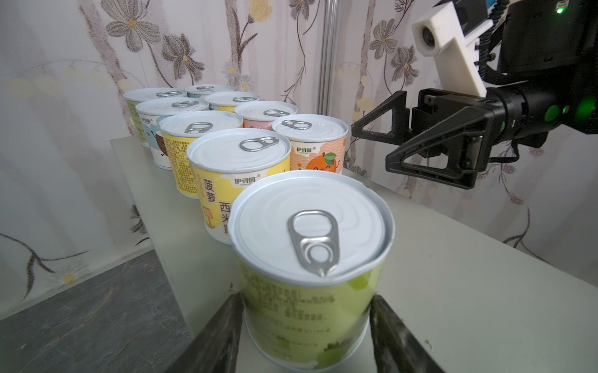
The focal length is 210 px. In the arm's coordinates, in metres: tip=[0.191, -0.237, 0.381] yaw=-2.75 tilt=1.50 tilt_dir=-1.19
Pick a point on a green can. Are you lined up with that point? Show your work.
Green can: at (312, 224)
Where the gripper would land, going straight down: (304, 304)
Error right in the image ≈ 0.001 m
Error up in the image ≈ 0.011 m
Image right, in the arm's axes = (cos(yaw), sin(yaw)) = (cos(-2.75), sin(-2.75)) = (-0.924, -0.382)
Image up, in the arm's axes = (-sin(yaw), cos(yaw)) = (0.382, -0.924)
Move = error right × image right + error up × image up = 0.001 × (-0.924, -0.382) + 0.011 × (0.382, -0.924) = (0.003, -0.011) m
Target = tip + move = (0.191, -0.237) + (0.003, -0.011) = (0.194, -0.248) m
Distance to move = √(0.003² + (-0.011)²) = 0.011 m
Lined up (within 0.02 m)? 0.011 < 0.02, so yes
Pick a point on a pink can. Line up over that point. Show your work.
Pink can: at (258, 113)
Where the gripper would land, going straight down: (304, 304)
Error right in the image ≈ -0.053 m
Error up in the image ≈ 0.191 m
Image right, in the arm's axes = (cos(yaw), sin(yaw)) = (cos(-2.75), sin(-2.75)) = (-0.924, -0.382)
Image up, in the arm's axes = (-sin(yaw), cos(yaw)) = (0.382, -0.924)
Move = error right × image right + error up × image up = -0.053 × (-0.924, -0.382) + 0.191 × (0.382, -0.924) = (0.122, -0.156) m
Target = tip + move = (0.191, -0.237) + (0.122, -0.156) = (0.313, -0.393) m
Distance to move = √(0.122² + (-0.156)²) = 0.198 m
Lined up before the move (within 0.02 m)? 0.198 ≥ 0.02, so no
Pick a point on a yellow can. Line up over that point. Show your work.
Yellow can: at (233, 157)
Where the gripper would land, going straight down: (304, 304)
Error right in the image ≈ -0.050 m
Error up in the image ≈ 0.080 m
Image right, in the arm's axes = (cos(yaw), sin(yaw)) = (cos(-2.75), sin(-2.75)) = (-0.924, -0.382)
Image up, in the arm's axes = (-sin(yaw), cos(yaw)) = (0.382, -0.924)
Move = error right × image right + error up × image up = -0.050 × (-0.924, -0.382) + 0.080 × (0.382, -0.924) = (0.077, -0.055) m
Target = tip + move = (0.191, -0.237) + (0.077, -0.055) = (0.268, -0.292) m
Distance to move = √(0.077² + (-0.055)²) = 0.095 m
Lined up before the move (within 0.02 m)? 0.095 ≥ 0.02, so no
